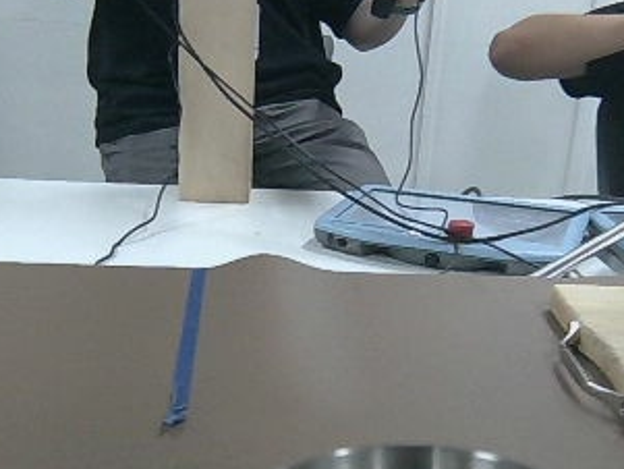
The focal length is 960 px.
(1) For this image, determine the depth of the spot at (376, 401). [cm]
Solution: 49.6 centimetres from the camera.
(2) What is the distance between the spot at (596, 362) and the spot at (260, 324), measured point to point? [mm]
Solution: Just about 202 millimetres.
